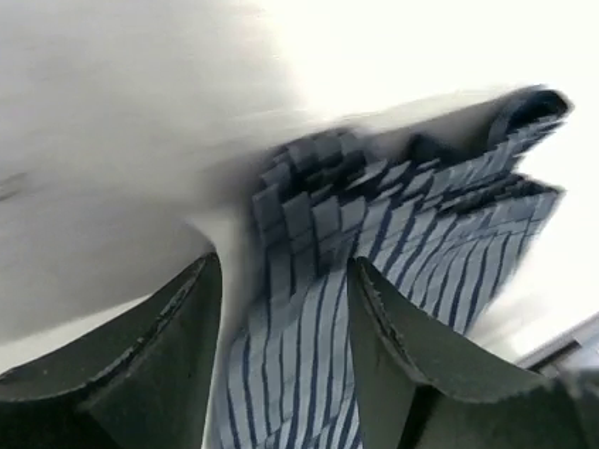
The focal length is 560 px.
* **estimated 3D distance, the spot at 27,58 to the striped cloth at 421,196:** 11.4cm
* **the striped cloth at 421,196 depth estimate:** 16.7cm
* **dist the spot at 6,133 to the spot at 265,89:** 5.2cm
* **the spot at 265,57 camera distance:** 11.4cm
* **the spot at 133,419 depth value:** 7.7cm
* **sensor-to-spot at 27,58 distance:** 8.9cm
* **farther from camera (the spot at 6,133 vs the spot at 99,438):** the spot at 6,133
* **the spot at 232,34 range from camera:** 10.6cm
